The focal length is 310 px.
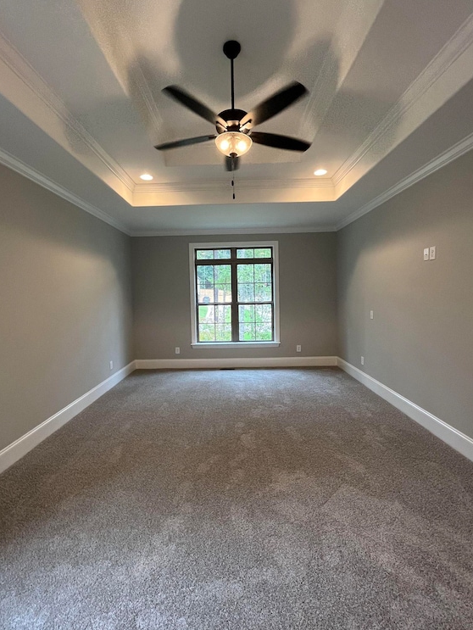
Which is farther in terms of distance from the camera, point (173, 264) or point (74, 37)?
point (173, 264)

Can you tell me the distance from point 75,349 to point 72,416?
73 centimetres

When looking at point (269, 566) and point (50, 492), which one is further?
point (50, 492)

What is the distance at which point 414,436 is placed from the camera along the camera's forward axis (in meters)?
2.85

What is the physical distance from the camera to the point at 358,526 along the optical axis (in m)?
1.77

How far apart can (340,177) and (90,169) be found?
2806mm

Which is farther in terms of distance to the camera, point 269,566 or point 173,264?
point 173,264

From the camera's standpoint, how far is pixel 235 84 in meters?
2.28

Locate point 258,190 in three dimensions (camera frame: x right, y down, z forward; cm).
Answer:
(29, -163, 396)

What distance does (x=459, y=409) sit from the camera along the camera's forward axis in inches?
103

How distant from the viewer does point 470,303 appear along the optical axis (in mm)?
2451

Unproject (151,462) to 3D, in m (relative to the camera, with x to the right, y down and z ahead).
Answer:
(-0.68, 1.17, 2.44)

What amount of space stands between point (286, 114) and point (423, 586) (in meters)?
3.22

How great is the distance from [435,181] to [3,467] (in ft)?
14.2

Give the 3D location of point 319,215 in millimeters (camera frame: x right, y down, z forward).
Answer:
(1270, -1545, 4747)

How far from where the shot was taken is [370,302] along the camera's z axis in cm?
419

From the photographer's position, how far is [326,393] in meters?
4.04

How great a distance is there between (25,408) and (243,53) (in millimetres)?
3231

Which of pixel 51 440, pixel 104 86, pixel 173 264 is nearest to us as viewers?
pixel 104 86

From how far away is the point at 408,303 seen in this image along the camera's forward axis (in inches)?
129

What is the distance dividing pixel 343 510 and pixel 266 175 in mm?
3454

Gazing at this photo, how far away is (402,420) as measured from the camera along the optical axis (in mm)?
3200

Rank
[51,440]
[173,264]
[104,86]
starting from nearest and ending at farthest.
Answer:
[104,86], [51,440], [173,264]
